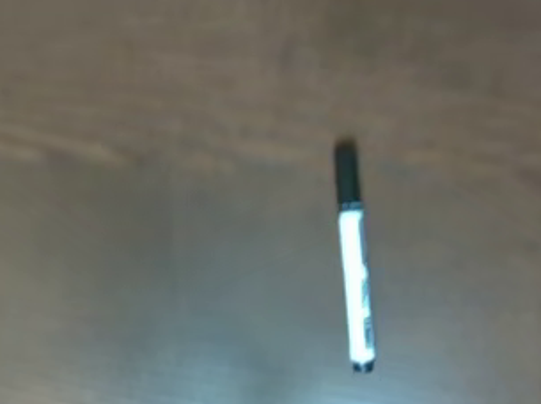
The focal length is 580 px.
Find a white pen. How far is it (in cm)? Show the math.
Pixel: (350, 220)
Edge pixels: (344, 140), (364, 372)
Size in pixels = √((364 − 344)² + (372 − 140)²) = 233 px
Real size ≈ 14.8 cm
Depth = focal length × real size ÷ size in pixels = 580 × 14.8 ÷ 233 = 36.8 cm
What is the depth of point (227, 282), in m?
0.384
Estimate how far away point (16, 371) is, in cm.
41.8
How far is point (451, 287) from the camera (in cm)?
35.9
